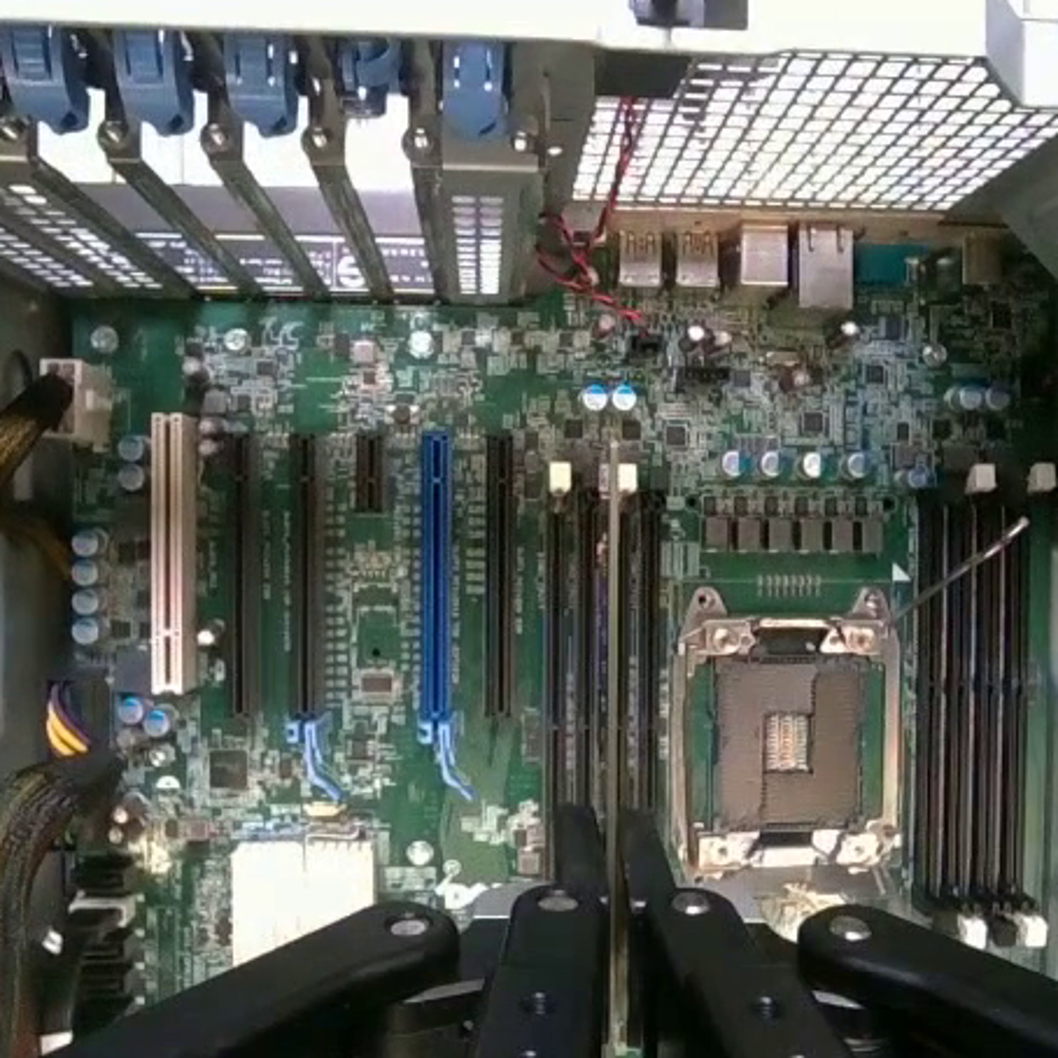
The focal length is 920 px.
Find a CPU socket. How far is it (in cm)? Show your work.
Pixel: (786, 732)
Opposite edges: (784, 618), (784, 868)
Size in pixels = 868 - 618 = 250 px
Physical size ~ 8.2 cm
Distance = focal length * physical size / size in pixels = 920 * 8.2 / 250 = 30.2 cm
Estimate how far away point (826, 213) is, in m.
0.27
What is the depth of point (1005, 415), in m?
0.31
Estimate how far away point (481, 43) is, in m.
0.16
